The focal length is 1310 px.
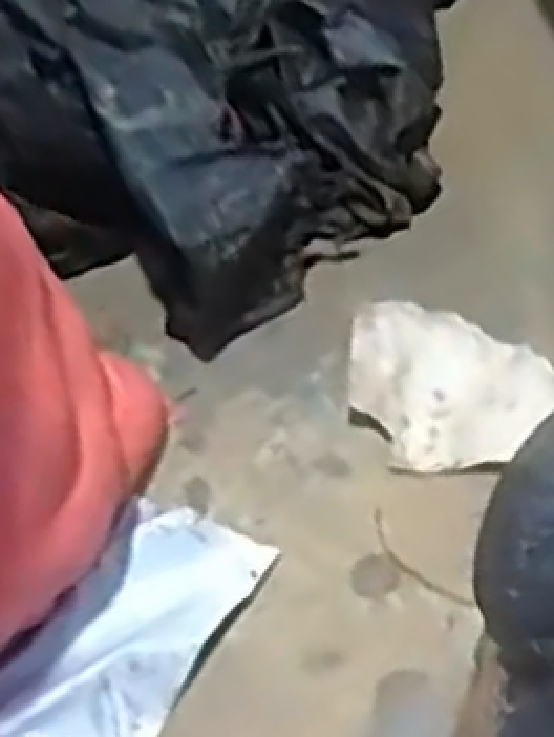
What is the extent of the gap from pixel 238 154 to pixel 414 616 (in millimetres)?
297

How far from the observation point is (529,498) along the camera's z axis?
0.42 m

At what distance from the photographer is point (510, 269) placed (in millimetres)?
848

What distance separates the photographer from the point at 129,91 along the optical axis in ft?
2.70

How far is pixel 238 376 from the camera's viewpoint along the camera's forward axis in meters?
0.85

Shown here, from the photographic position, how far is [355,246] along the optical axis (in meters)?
0.90

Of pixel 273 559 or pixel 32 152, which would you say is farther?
pixel 32 152

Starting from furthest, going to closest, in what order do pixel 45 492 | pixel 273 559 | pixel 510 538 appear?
pixel 273 559 > pixel 45 492 > pixel 510 538

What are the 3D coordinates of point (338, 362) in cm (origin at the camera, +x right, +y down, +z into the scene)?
(4.0, -0.4, 84.3)

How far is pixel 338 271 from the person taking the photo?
88.5 centimetres

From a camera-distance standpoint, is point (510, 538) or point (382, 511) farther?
point (382, 511)

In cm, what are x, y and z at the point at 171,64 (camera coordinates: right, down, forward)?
(-6.6, -19.1, 82.5)

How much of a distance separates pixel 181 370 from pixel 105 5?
23.3 centimetres

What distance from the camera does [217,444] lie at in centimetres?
83.1

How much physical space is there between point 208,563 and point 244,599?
2.9cm

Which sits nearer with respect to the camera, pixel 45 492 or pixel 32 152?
pixel 45 492

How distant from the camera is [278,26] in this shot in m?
0.84

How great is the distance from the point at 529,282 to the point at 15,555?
1.229 ft

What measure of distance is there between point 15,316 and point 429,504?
0.28 metres

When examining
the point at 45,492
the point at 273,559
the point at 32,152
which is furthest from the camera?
the point at 32,152

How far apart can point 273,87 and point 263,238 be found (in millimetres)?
115

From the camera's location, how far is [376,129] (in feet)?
2.86

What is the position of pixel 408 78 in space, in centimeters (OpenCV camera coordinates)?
(8.6, -19.1, 85.4)
